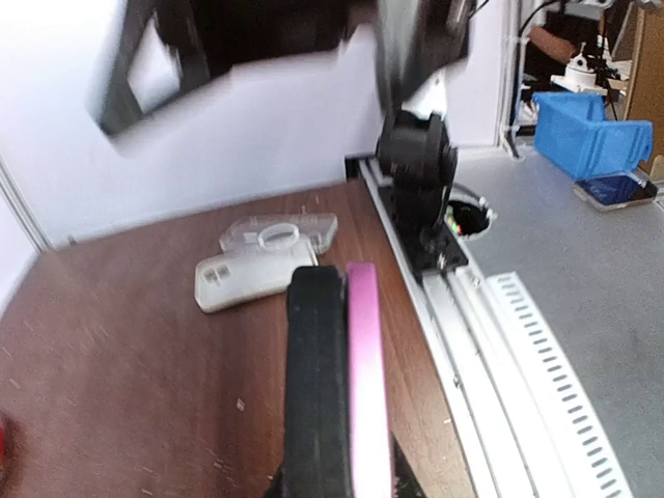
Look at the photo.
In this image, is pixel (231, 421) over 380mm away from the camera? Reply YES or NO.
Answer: NO
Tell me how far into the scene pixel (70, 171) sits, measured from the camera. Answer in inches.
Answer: 20.9in
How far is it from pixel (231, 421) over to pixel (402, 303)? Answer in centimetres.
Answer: 20.8cm
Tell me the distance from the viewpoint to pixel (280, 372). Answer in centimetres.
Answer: 31.8cm
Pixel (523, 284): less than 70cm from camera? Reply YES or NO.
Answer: YES
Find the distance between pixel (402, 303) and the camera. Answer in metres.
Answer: 0.364m
